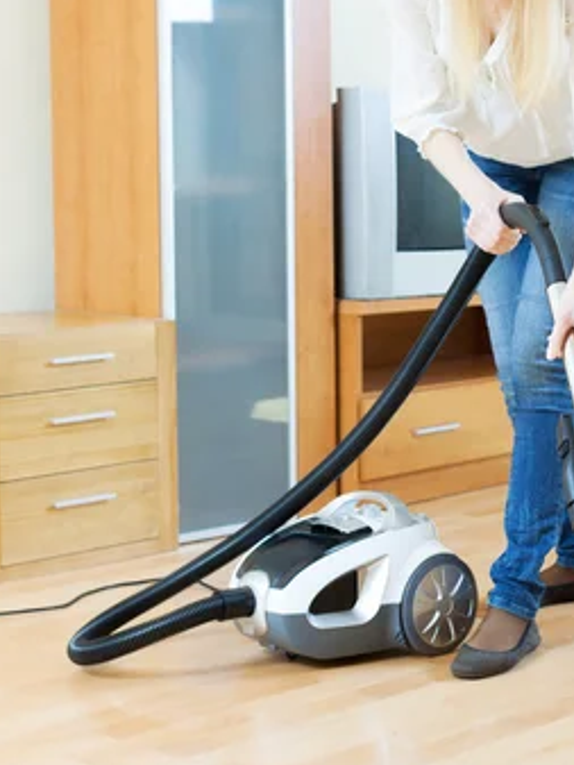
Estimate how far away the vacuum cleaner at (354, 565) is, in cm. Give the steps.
Endpoints: (230, 581), (476, 581)
Actual size ≈ 38.0 cm
Apparent size = 476 − 230 = 246 px
Focal length ≈ 1880 px
Distance from the camera = focal length × actual size ÷ apparent size = 1880 × 38.0 ÷ 246 = 290.4 cm
